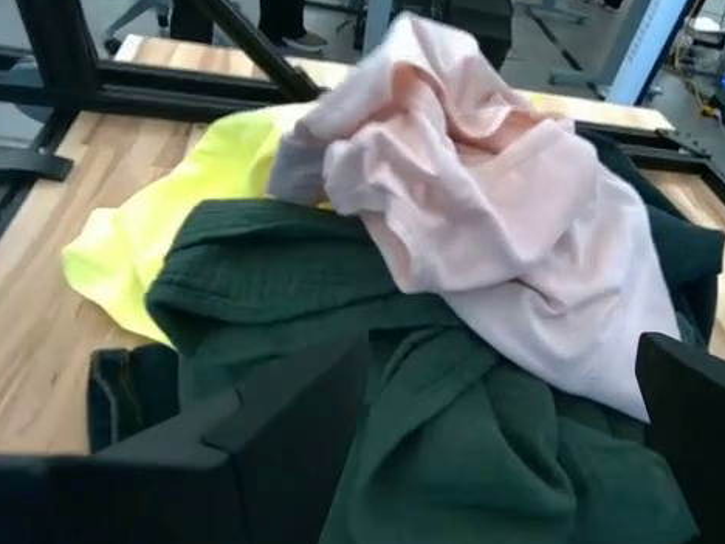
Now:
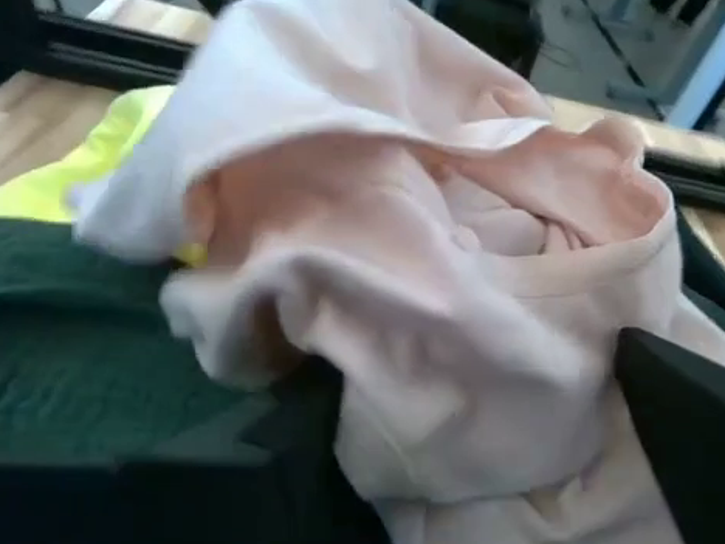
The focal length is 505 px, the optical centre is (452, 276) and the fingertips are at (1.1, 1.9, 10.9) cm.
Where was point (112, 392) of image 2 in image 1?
[325, 275]
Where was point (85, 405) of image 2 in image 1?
[313, 283]
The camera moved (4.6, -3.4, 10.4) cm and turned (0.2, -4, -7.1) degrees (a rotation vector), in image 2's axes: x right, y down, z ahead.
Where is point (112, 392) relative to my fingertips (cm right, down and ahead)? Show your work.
Same point in image 1: (325, 275)
Lens distortion: small
Without the rotation = (325, 275) rotated by (-0.2, 4, 7.1) degrees = (363, 263)
Disparity in x = 363 - 112 = 251 px
Pixels from centre = 363 - 452 = -89 px
Depth = (focal length * move right - pixels from centre * move ahead) / disparity = (505 * 4.6 - (-89) * 10.4) / 251 = (2323 - (-925.6)) / 251 = 3248.6 / 251 = 12.9 cm
Right of the camera = (x - centre x) * depth / focal length = (112 - 452) * 12.9 / 505 = -8.7 cm
Down from the camera = (y - centre y) * depth / focal length = (392 - 276) * 12.9 / 505 = 3.0 cm
Offset = (right, down, depth) - fingertips = (-8.7, 3.0, 12.9) - (1.1, 1.9, 10.9) = (-9.8, 1.1, 2.0) cm
Between the fingers? no
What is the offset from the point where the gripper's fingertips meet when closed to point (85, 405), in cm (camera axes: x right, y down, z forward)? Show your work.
Same point in image 1: (313, 283)
Lens distortion: small
Without the rotation = (313, 283) rotated by (-0.2, 4, 7.1) degrees = (350, 270)
Disparity in x = 350 - 85 = 265 px
Pixels from centre = 350 - 452 = -102 px
Depth = (focal length * move right - pixels from centre * move ahead) / disparity = (505 * 4.6 - (-102) * 10.4) / 265 = (2323 - (-1060.8)) / 265 = 3383.8 / 265 = 12.8 cm
Right of the camera = (x - centre x) * depth / focal length = (85 - 452) * 12.8 / 505 = -9.3 cm
Down from the camera = (y - centre y) * depth / focal length = (405 - 276) * 12.8 / 505 = 3.3 cm
Offset = (right, down, depth) - fingertips = (-9.3, 3.3, 12.8) - (1.1, 1.9, 10.9) = (-10.4, 1.4, 1.9) cm
Between the fingers? no
